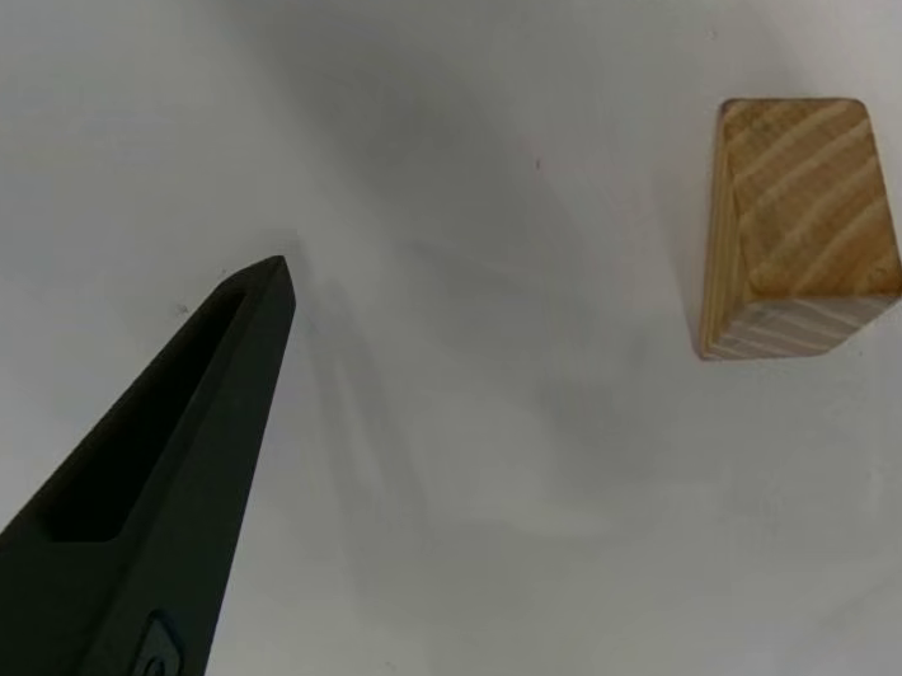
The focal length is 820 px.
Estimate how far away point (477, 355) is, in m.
0.151
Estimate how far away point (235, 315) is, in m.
0.106
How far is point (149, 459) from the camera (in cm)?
8.8
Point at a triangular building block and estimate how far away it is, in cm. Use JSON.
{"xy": [802, 223], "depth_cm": 12.8}
